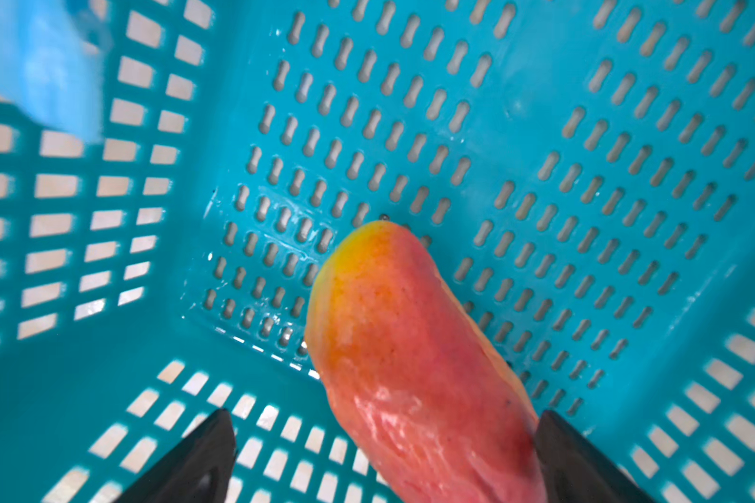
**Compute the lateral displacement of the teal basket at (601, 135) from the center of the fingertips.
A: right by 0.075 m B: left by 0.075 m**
A

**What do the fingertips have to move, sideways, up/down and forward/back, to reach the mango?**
Right by 0.011 m / up by 0.013 m / forward by 0.000 m.

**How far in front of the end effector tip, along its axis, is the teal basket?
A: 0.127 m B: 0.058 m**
B

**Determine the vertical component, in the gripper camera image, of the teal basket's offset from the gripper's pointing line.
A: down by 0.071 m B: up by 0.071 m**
B

